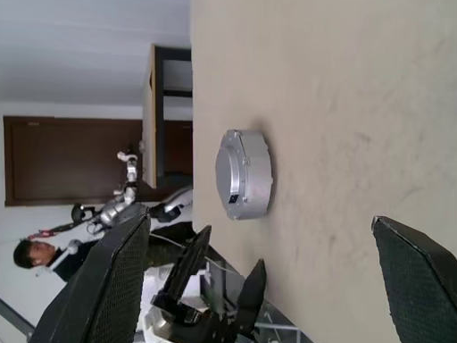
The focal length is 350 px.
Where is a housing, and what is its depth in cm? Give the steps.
Location: (244, 176)
Edges: (244, 129), (244, 219)
Span in pixels = 219 - 129 = 90 px
True span ≈ 8.7 cm
Distance = focal length × true span / span in pixels = 350 × 8.7 / 90 = 33.8 cm
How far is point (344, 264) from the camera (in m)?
0.227
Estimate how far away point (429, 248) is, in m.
0.080
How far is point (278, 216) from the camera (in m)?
0.321
